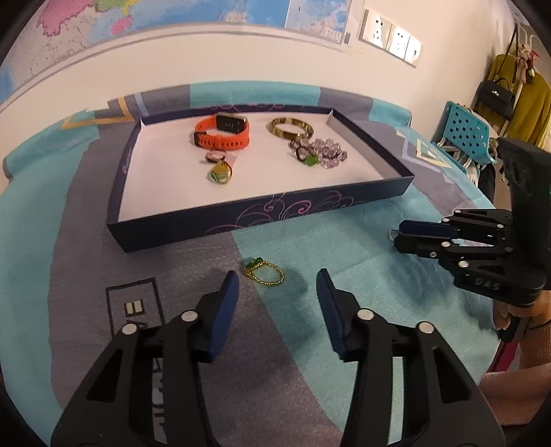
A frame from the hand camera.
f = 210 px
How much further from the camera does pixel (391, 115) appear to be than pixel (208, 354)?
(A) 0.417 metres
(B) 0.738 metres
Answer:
(A)
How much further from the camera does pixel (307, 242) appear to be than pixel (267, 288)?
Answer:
0.028 metres
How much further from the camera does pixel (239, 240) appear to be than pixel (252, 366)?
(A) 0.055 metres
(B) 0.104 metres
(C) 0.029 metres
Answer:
(A)
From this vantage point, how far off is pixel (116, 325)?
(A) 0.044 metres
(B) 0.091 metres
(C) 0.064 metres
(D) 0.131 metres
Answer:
(B)
